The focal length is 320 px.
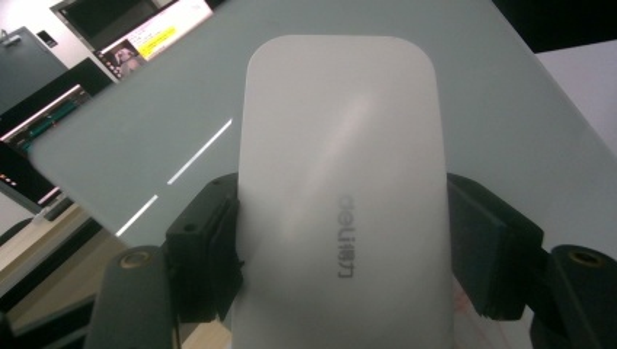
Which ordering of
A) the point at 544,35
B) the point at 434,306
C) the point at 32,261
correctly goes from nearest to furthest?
the point at 434,306 → the point at 544,35 → the point at 32,261

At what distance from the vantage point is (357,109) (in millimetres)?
92

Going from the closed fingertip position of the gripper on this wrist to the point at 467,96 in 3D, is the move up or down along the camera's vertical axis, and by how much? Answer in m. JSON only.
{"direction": "up", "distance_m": 0.048}

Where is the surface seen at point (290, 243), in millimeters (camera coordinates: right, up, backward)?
(-5, -19, -85)

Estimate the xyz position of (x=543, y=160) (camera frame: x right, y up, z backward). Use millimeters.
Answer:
(131, 8, -175)

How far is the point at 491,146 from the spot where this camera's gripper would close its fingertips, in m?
0.103

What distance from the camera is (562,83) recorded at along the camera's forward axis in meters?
0.389

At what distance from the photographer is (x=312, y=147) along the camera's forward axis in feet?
0.291

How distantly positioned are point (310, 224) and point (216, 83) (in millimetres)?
79

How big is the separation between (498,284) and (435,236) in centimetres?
1.9

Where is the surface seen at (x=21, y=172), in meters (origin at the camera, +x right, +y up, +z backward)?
(-1.152, 0.010, -1.256)

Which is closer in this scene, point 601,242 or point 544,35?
point 601,242

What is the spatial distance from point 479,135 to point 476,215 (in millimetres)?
106

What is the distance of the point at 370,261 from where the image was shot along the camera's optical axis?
83 mm

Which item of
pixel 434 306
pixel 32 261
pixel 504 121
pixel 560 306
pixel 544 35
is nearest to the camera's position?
pixel 560 306

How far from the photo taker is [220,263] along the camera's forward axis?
75 millimetres

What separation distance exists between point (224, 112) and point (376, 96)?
2.56 inches

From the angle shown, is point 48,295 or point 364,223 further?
point 48,295

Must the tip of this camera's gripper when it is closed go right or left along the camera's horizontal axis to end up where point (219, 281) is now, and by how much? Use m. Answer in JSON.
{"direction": "left", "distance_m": 0.031}

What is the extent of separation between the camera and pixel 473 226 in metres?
0.076

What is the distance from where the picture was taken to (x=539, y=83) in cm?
18.3

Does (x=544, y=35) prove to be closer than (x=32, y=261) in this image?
Yes

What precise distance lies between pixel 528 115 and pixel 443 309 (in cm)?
14.7

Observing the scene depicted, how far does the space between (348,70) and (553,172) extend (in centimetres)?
15.2

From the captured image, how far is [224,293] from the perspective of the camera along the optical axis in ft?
0.251

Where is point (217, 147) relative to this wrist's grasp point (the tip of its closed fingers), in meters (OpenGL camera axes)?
(-0.047, 0.019, -0.017)

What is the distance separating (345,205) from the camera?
0.282 ft
